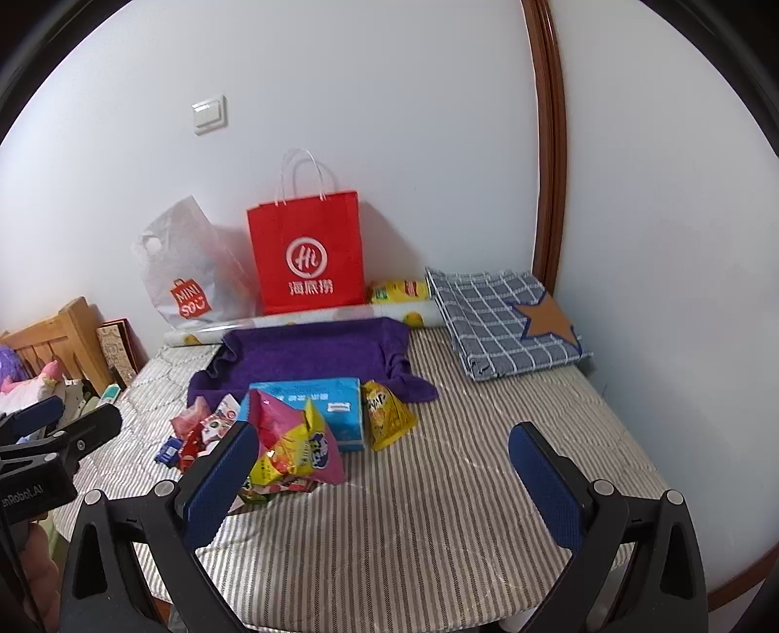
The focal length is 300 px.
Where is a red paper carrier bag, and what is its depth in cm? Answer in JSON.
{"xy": [306, 245], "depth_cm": 56.4}
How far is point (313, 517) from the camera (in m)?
0.271
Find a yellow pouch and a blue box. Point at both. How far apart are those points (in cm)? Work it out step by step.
Yellow pouch: at (390, 418), depth ≈ 35.9 cm
Blue box: at (336, 399), depth ≈ 35.3 cm
Difference in the image plane ≈ 7.0 cm
Depth difference = 35.9 − 35.3 = 0.6 cm
Total distance = √(difference in the image plane² + depth difference²) = √(7.0² + 0.6²) = 7.0 cm
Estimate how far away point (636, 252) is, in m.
0.381
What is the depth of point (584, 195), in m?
0.495
